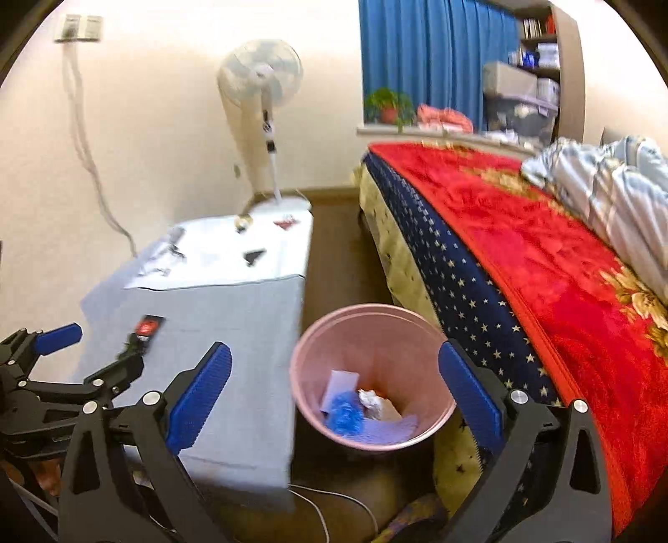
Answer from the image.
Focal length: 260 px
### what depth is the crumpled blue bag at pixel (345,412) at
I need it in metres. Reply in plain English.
The camera sees the crumpled blue bag at pixel (345,412) at a depth of 0.431 metres.

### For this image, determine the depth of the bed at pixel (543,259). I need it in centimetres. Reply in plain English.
From the viewpoint of this photo, the bed at pixel (543,259) is 28.6 centimetres away.

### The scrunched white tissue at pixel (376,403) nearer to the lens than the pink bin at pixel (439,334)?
No.

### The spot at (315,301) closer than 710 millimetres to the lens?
No.

